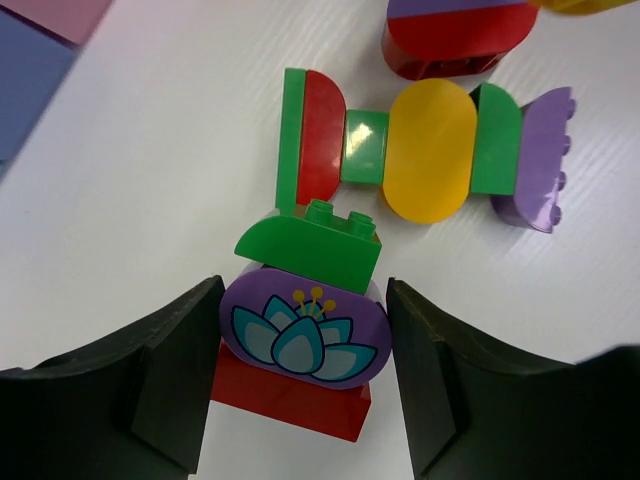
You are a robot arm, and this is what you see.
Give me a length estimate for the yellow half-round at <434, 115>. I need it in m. 0.062 meters.
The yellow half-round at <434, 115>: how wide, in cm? 3.7 centimeters.
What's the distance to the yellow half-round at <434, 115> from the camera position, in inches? 6.6 inches.
